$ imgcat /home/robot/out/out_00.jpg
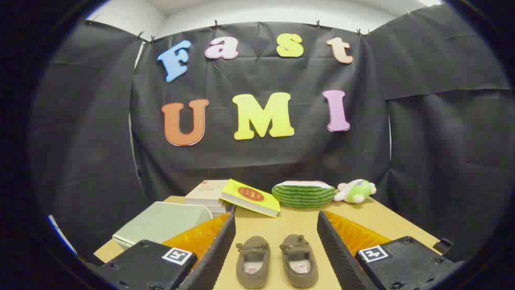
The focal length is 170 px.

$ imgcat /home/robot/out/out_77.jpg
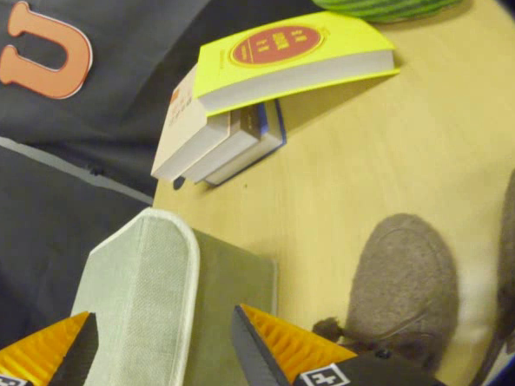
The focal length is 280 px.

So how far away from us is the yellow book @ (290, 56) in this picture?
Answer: Around 32.8 cm
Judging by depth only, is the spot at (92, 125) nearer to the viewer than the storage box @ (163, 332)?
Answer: No
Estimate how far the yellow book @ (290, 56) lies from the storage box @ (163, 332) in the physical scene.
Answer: Around 37.2 cm
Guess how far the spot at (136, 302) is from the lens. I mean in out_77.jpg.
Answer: Around 18.1 cm
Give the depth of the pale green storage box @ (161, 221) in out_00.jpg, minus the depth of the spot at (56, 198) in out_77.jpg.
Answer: -33.8 cm
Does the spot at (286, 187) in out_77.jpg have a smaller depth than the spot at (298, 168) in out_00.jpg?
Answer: Yes
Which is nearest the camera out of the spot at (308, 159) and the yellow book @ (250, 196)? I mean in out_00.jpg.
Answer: The yellow book @ (250, 196)
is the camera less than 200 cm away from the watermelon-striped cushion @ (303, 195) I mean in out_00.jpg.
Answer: Yes
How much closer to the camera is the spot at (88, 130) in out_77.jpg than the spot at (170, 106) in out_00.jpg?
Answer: 23.5 cm
